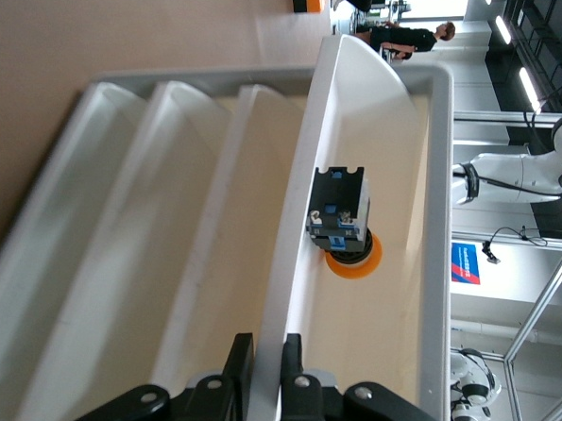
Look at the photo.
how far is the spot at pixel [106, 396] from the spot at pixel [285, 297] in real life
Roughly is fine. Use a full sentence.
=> The distance from the spot at pixel [285, 297] to the spot at pixel [106, 396] is 0.17 m.
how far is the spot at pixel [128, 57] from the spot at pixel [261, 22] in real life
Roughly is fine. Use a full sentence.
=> The distance from the spot at pixel [261, 22] to the spot at pixel [128, 57] is 0.40 m.
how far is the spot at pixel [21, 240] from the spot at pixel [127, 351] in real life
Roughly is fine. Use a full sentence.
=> The distance from the spot at pixel [127, 351] to the spot at pixel [21, 240] is 0.11 m.
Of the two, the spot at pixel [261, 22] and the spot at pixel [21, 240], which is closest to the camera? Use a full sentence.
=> Looking at the spot at pixel [261, 22] and the spot at pixel [21, 240], the camera sits closer to the spot at pixel [21, 240].
